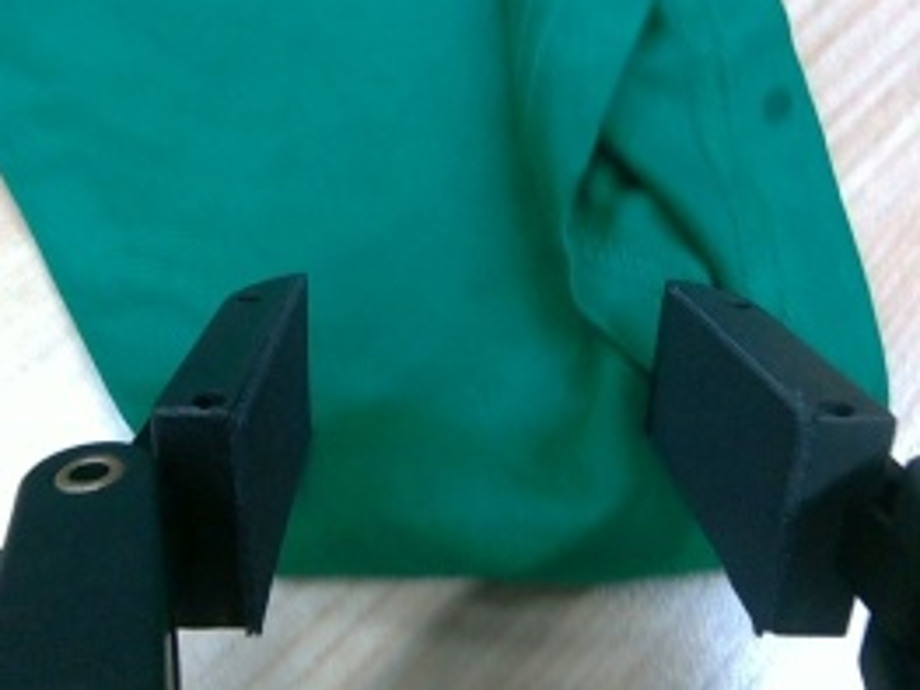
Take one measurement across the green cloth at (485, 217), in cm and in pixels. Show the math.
True size ~ 14.0 cm
Edge pixels: (26, 217), (844, 217)
Apparent size = 844 - 26 = 818 px
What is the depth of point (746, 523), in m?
0.076
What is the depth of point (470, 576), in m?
0.108
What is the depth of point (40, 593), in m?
0.051
